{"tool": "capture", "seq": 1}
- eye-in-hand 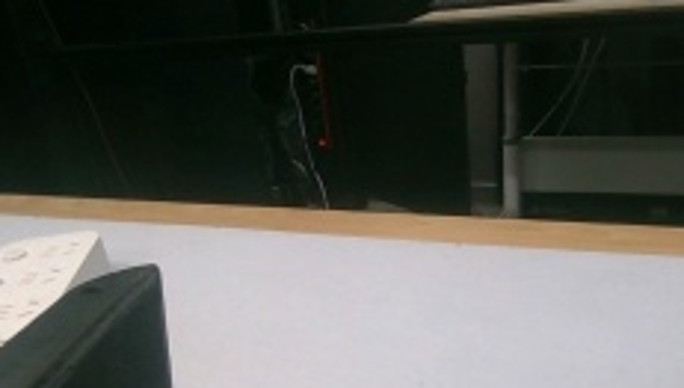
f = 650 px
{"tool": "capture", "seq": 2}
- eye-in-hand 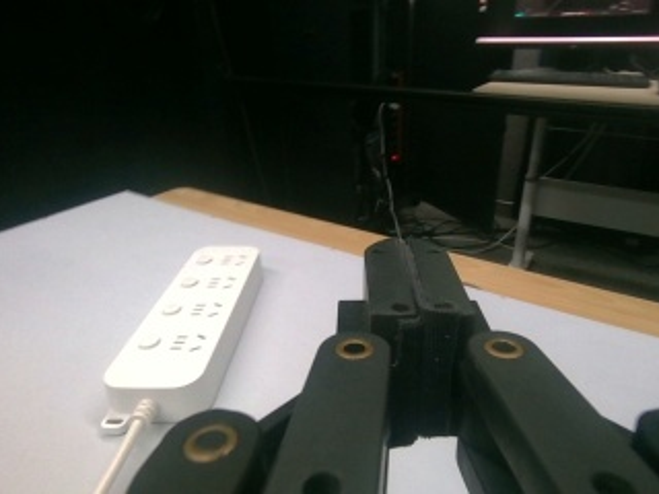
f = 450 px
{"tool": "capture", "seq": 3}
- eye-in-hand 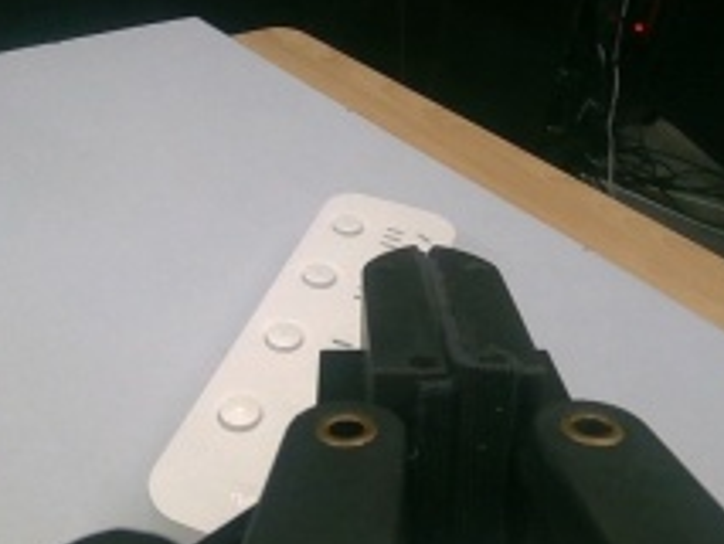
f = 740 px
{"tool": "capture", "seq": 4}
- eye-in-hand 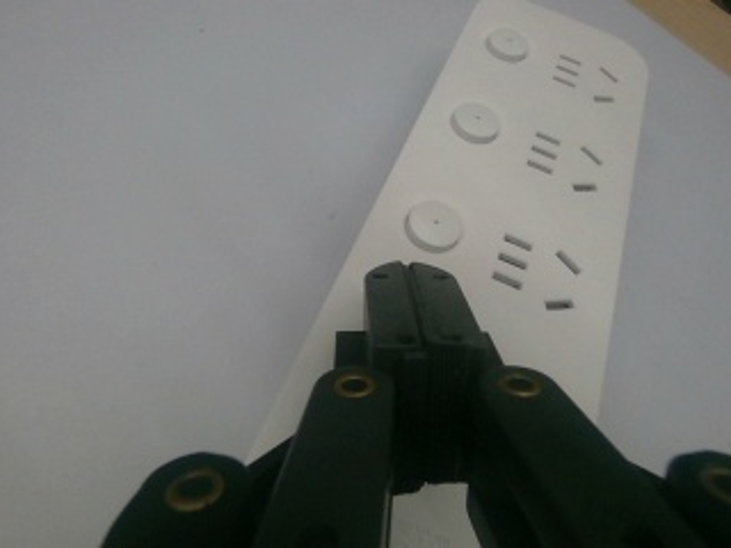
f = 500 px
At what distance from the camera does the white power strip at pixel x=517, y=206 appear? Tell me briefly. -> Estimated at 14 centimetres.
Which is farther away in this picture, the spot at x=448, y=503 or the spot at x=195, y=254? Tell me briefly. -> The spot at x=195, y=254.
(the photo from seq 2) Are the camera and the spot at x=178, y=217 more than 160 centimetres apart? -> No.
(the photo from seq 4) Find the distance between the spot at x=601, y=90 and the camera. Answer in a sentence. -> The spot at x=601, y=90 sits about 18 centimetres away.
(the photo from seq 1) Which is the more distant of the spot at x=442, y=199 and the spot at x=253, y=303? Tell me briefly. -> The spot at x=442, y=199.
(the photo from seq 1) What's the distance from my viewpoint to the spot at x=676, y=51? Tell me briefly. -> About 191 centimetres from the camera.
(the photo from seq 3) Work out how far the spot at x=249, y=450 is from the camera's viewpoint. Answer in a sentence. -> Its depth is about 25 centimetres.
